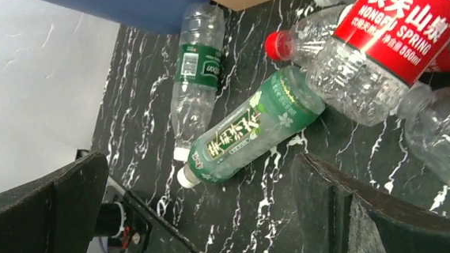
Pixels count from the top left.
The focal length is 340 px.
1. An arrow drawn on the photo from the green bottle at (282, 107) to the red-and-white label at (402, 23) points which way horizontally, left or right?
right
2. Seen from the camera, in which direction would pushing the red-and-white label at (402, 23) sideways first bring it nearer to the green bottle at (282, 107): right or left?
left
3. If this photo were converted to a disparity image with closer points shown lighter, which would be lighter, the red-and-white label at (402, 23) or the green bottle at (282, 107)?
the red-and-white label
